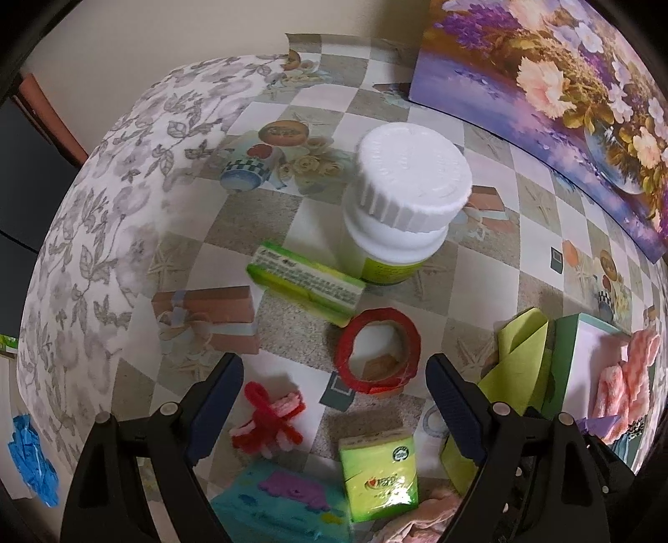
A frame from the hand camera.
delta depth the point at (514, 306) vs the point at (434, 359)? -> 0.070 meters farther.
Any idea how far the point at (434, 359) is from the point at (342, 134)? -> approx 0.215 meters
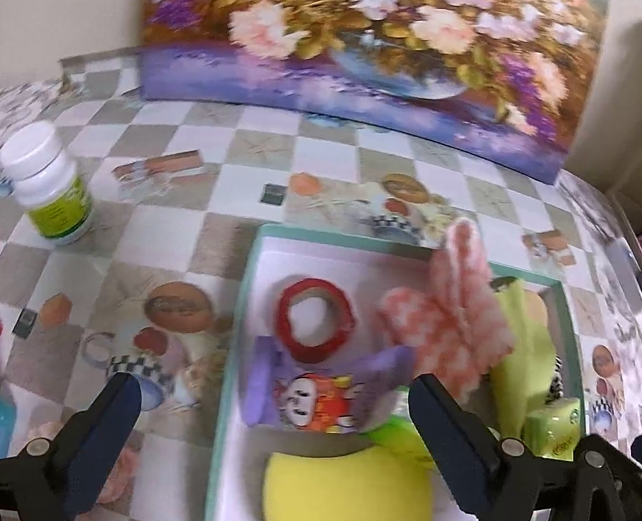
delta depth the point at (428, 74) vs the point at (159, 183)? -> 0.057 meters farther.
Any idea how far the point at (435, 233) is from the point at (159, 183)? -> approx 0.261 meters
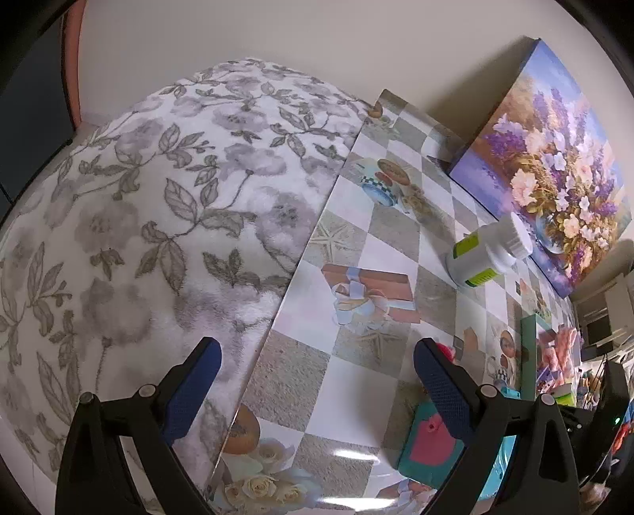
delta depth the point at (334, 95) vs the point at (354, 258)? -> 0.143 meters farther.
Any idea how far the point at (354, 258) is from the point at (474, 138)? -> approx 0.341 meters
